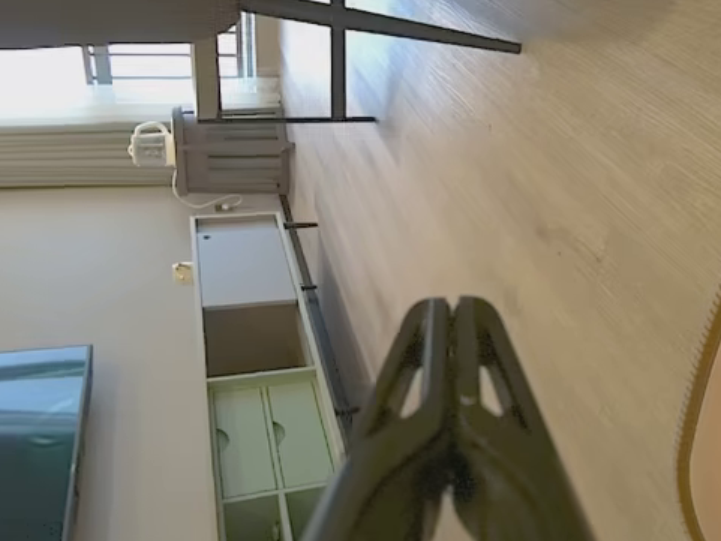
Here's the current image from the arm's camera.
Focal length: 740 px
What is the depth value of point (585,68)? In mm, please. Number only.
886
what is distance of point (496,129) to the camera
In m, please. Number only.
1.185
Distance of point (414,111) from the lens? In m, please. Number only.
1.629
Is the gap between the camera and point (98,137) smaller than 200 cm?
No
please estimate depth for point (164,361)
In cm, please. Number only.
274.8
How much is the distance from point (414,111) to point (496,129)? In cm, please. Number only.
47.3
